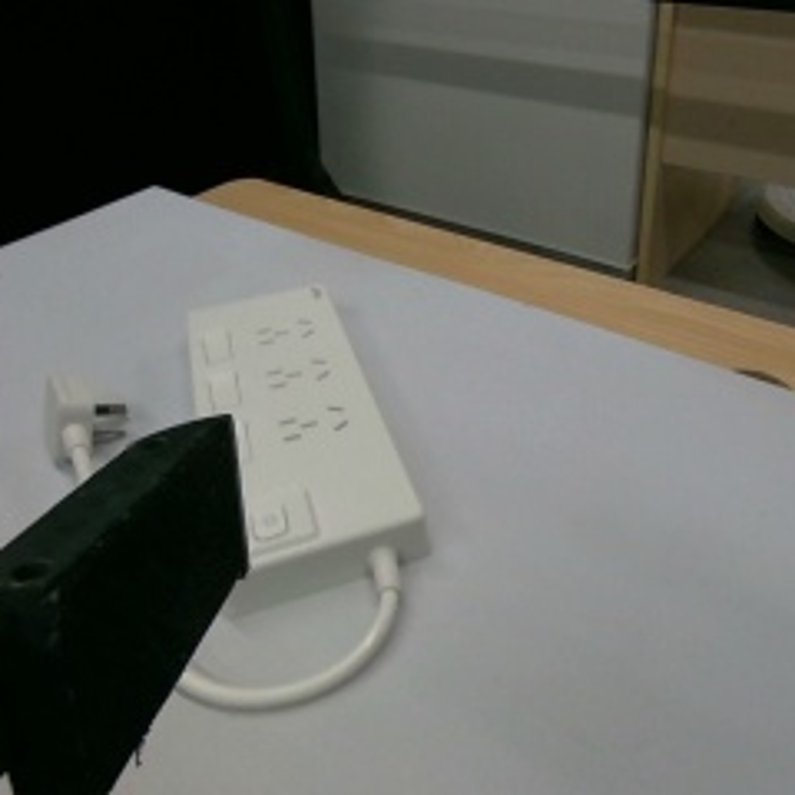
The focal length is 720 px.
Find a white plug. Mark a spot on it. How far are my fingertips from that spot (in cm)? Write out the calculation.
Where the fingertips would meet: pixel (549, 439), depth ~ 11.2 cm
White plug: pixel (87, 419), depth ~ 35.4 cm
Forward = object depth - fingertip depth = 35.4 - 11.2 = 24.2 cm
Right of the fingertips ~ -20.8 cm
Down from the fingertips ~ 0.4 cm
Distance = sqrt(forward**2 + right**2 + down**2) = sqrt(24.2**2 + (-20.8)**2 + 0.4**2) = 31.9 cm
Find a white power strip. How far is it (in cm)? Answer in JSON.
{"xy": [276, 372], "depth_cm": 37.8}
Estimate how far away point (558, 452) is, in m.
0.360
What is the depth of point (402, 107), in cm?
172.7
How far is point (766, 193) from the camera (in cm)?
186.3
